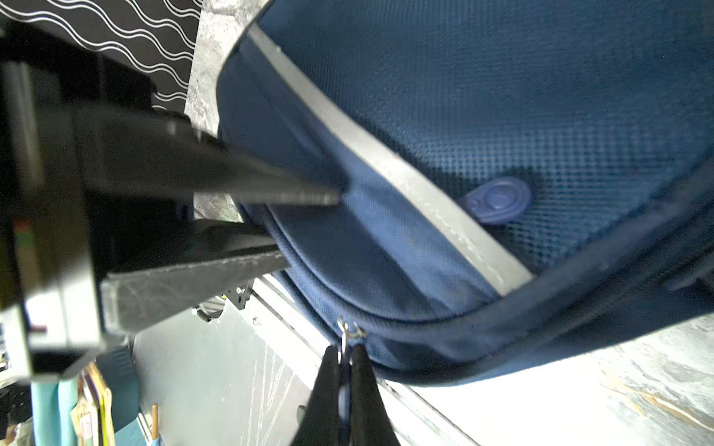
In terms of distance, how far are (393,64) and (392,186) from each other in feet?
0.175

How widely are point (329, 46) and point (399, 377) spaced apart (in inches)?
6.05

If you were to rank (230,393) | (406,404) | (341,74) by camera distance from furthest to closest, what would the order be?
(230,393) → (406,404) → (341,74)

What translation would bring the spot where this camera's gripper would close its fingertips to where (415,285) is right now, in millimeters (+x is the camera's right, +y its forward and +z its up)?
(28, 9, 25)

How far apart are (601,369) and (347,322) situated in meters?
0.198

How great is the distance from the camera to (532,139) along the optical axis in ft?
0.252

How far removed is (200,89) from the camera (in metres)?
0.492

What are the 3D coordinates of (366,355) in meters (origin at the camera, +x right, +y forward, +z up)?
(0.006, 0.084, -0.043)

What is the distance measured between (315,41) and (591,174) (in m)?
0.132

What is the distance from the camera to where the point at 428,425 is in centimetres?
24.2

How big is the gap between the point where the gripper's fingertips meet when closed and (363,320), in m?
0.016

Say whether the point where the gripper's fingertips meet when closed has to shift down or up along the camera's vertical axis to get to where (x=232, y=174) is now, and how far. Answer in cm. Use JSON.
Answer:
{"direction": "up", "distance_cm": 6.7}

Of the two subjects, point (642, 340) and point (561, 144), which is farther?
point (642, 340)

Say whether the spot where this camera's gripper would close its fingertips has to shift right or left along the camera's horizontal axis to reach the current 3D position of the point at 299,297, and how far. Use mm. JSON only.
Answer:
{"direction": "left", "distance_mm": 27}

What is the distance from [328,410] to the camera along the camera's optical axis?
0.064 meters

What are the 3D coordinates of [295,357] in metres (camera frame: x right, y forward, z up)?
(-0.072, 0.343, -0.177)

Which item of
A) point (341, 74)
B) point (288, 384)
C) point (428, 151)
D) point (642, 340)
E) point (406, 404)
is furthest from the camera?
point (288, 384)

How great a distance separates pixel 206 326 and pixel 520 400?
1.605 feet

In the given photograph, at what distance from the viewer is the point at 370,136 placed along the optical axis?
105 mm

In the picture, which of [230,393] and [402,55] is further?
[230,393]

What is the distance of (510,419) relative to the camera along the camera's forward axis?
20.5 cm

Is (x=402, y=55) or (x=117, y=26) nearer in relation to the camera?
(x=402, y=55)

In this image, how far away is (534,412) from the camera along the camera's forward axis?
197 millimetres

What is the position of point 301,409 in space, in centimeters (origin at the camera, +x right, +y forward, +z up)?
(-6.0, 32.6, -23.2)

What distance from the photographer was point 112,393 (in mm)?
600

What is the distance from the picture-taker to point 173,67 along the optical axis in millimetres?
545

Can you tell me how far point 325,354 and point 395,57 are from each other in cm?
11.7
